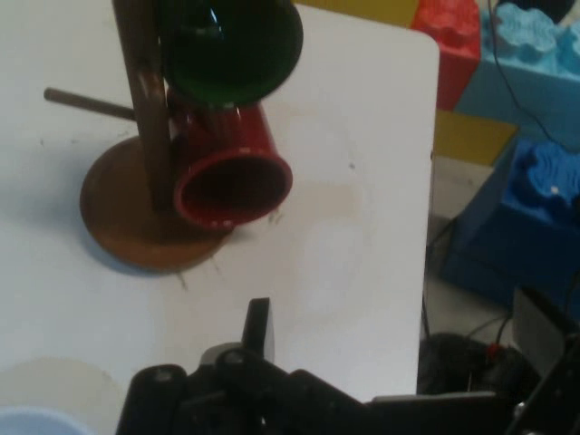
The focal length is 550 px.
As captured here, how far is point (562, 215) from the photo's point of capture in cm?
88.9

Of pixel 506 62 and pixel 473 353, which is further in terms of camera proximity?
pixel 506 62

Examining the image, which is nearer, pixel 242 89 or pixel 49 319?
pixel 242 89

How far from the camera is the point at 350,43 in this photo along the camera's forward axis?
0.68 m

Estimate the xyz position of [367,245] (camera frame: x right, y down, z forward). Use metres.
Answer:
(0.076, 0.028, 0.544)

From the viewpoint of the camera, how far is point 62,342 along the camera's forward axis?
18.16 inches

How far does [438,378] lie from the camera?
0.78 m

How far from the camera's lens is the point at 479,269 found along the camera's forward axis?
1079mm

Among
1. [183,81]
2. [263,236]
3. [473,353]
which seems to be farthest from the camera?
[473,353]

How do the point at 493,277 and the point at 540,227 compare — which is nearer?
the point at 540,227

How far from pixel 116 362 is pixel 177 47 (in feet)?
0.87

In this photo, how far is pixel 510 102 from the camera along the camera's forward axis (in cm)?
115.1

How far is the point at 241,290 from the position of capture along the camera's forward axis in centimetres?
50.3

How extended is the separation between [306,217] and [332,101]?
16.0 centimetres

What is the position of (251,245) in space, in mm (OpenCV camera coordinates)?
(-38, 27, 527)

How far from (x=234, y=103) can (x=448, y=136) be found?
1.01m

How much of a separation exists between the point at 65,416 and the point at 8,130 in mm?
314

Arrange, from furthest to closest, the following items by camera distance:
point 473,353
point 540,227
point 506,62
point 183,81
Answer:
1. point 506,62
2. point 540,227
3. point 473,353
4. point 183,81

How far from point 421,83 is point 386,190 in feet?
0.55

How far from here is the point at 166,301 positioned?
49.0cm

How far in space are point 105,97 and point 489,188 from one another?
2.391 ft

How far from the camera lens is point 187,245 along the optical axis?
504mm

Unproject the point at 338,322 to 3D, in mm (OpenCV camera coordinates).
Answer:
(44, 96, 501)
